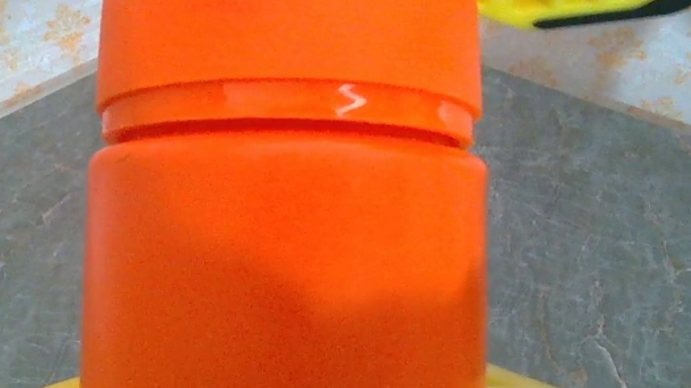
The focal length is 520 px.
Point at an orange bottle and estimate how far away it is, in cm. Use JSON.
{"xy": [284, 332], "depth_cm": 5.2}
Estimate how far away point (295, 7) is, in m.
0.053
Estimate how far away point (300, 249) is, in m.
0.052
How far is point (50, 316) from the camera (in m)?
0.348
